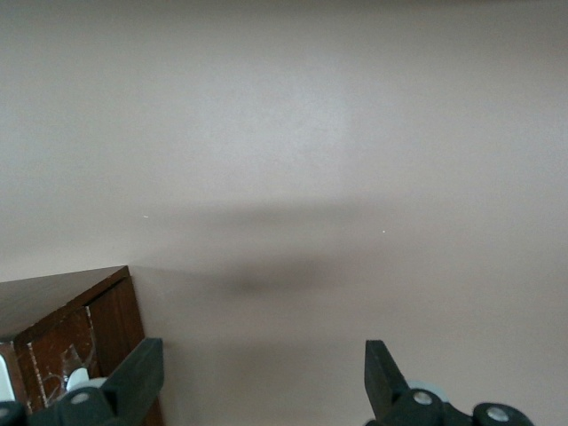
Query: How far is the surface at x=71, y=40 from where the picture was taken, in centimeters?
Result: Around 44.1 cm.
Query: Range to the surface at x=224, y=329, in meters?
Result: Around 0.508 m.
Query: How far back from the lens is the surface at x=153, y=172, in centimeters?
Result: Around 47.0 cm.
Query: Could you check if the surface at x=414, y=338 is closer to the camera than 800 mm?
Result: Yes.
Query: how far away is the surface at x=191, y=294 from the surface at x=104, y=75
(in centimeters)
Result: Around 31.7 cm.
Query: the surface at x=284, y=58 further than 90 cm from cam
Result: No.
